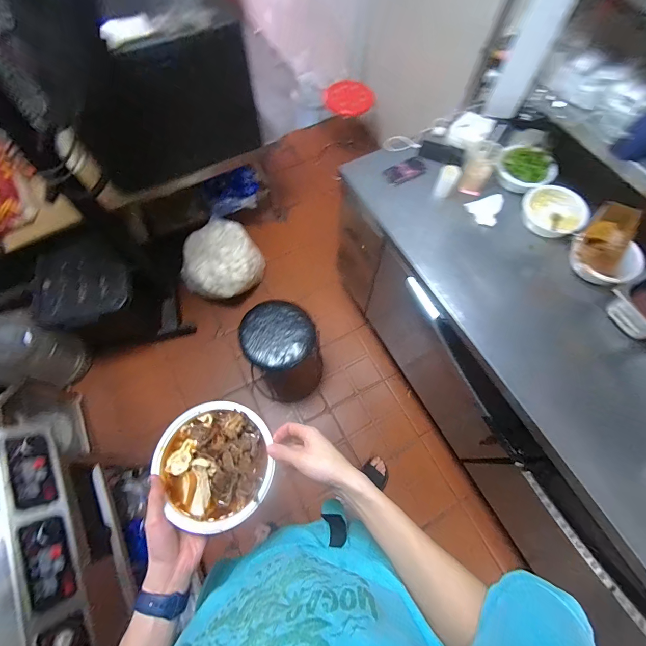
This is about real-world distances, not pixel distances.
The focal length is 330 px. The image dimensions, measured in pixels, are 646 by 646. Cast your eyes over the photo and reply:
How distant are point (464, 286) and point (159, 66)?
4.169ft

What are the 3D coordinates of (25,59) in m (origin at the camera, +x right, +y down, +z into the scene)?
(-0.731, -0.646, 0.804)

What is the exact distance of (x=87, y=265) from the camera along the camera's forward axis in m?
1.374

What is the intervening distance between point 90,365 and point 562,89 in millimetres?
2009

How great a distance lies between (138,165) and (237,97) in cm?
47.8

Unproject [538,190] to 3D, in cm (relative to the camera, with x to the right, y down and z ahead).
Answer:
(62.5, -38.6, 95.2)

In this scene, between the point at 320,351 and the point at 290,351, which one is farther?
the point at 320,351

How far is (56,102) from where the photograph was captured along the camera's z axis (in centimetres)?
90.5

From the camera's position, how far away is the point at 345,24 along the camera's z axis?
204.7 cm

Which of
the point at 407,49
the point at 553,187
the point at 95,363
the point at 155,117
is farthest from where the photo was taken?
the point at 407,49

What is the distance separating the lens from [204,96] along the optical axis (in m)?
1.243

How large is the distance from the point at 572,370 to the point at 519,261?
384 millimetres

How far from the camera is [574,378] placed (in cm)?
103.6

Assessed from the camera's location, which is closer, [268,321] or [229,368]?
[268,321]

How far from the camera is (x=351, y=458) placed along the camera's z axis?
1.525m

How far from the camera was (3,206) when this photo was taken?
47.61 inches

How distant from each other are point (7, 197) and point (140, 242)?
1.529ft

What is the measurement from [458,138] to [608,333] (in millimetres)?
761

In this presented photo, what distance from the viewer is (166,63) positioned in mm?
1069

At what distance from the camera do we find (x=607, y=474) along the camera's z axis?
0.923 metres

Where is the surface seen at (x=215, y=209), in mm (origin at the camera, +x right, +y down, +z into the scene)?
(-560, -592, 1704)

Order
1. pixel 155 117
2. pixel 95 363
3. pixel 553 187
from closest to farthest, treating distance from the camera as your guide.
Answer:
pixel 553 187 < pixel 155 117 < pixel 95 363

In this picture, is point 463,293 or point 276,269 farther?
point 276,269
